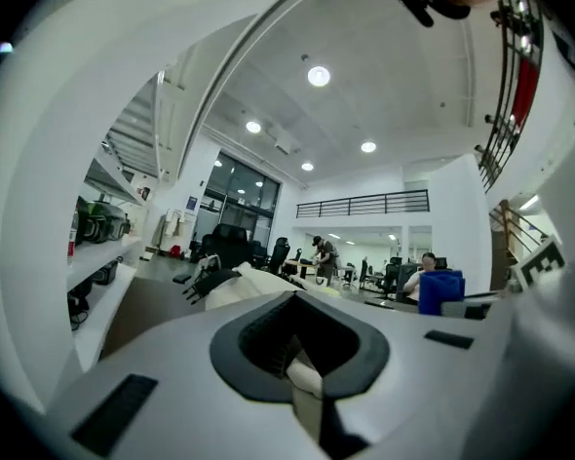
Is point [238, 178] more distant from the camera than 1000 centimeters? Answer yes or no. no
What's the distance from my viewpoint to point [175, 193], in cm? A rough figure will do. Looks like 417 centimeters.
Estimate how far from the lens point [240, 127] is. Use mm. Around 5184 millimeters.
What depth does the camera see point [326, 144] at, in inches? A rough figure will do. The depth is 215 inches.
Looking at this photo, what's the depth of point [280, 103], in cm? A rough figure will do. Its depth is about 406 centimeters.
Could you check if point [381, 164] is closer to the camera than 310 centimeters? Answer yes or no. no
